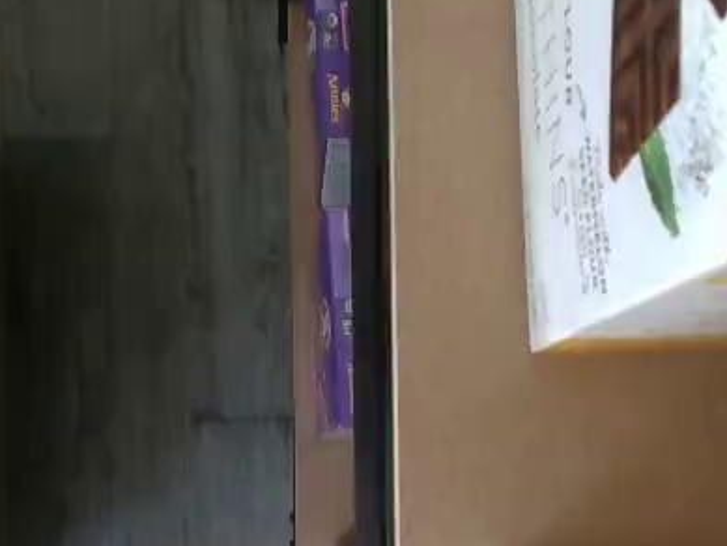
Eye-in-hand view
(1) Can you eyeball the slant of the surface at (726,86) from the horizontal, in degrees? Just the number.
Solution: 89
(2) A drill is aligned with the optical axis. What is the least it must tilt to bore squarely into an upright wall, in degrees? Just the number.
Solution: 79
